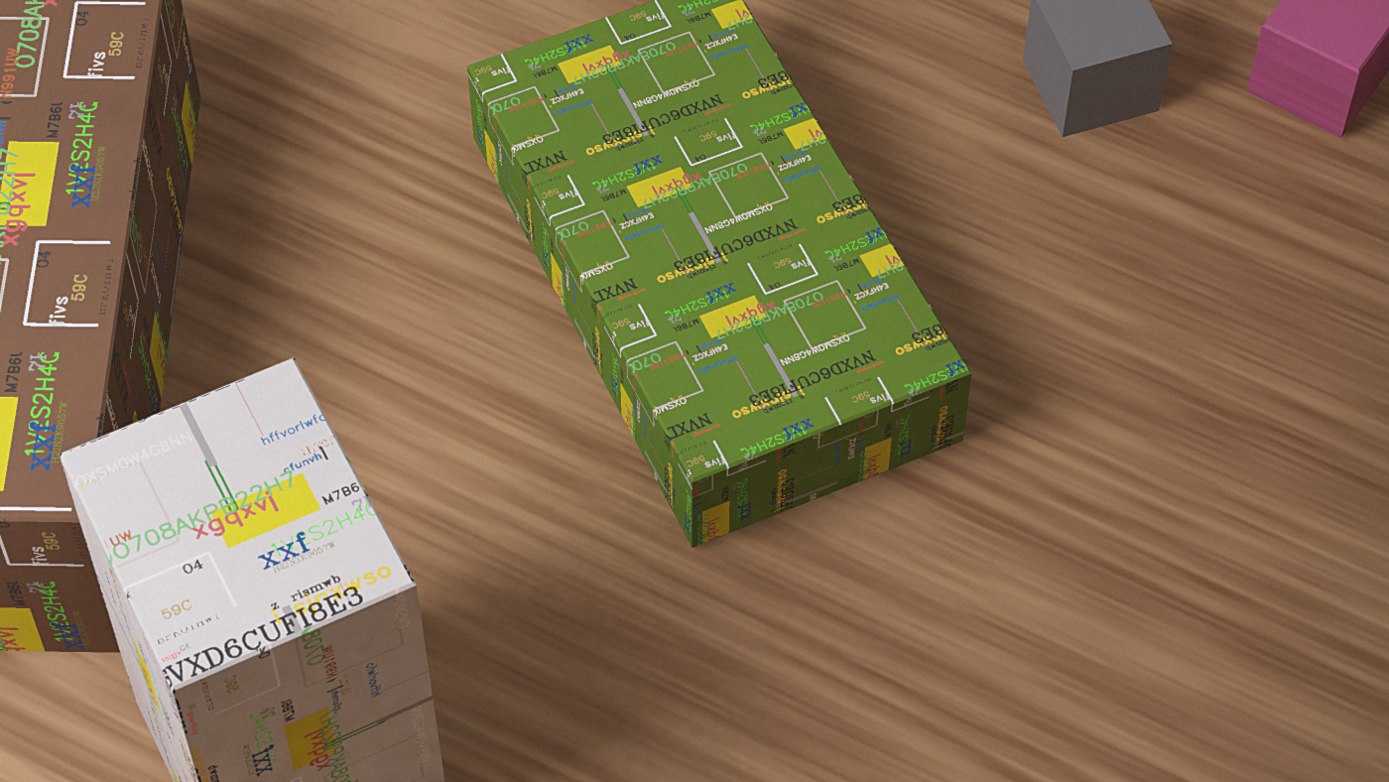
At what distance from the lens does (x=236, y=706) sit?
77.6cm

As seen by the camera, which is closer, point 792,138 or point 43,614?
point 43,614

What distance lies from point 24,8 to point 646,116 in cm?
19.0

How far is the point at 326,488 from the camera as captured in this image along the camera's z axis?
786 millimetres

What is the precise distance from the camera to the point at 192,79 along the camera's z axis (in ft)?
3.310

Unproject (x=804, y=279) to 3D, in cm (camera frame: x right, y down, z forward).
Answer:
(3.3, -3.3, 93.9)

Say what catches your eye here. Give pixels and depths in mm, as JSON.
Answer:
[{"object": "block", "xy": [1096, 61], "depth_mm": 991}]

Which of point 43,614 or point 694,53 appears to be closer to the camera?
point 43,614

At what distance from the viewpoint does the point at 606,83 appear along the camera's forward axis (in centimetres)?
98.0

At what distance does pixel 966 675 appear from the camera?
0.909 m

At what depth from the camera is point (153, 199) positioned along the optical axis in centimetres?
94.2

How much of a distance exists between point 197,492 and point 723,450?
179 mm

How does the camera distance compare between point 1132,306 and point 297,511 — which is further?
point 1132,306

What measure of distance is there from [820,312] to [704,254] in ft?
0.131

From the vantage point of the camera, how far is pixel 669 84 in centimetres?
98.0

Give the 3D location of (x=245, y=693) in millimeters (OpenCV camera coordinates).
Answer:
(-110, 74, 773)

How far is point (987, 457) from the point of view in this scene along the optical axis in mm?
950

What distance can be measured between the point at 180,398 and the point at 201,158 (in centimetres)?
9.2
